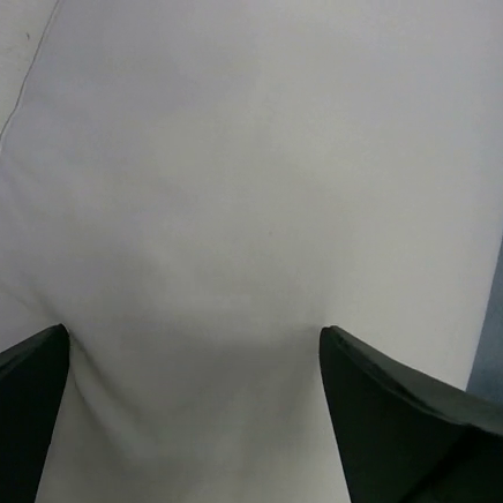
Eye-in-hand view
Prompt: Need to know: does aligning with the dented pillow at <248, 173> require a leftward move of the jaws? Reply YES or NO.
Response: NO.

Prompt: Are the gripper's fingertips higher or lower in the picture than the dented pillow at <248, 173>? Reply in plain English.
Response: In the picture, the gripper's fingertips appear lower than the dented pillow at <248, 173>.

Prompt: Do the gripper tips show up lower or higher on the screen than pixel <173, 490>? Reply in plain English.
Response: The gripper tips are higher in the picture.

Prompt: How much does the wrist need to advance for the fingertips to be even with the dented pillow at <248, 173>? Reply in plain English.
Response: The approach-axis offset between the TCP and the dented pillow at <248, 173> is 5 cm.

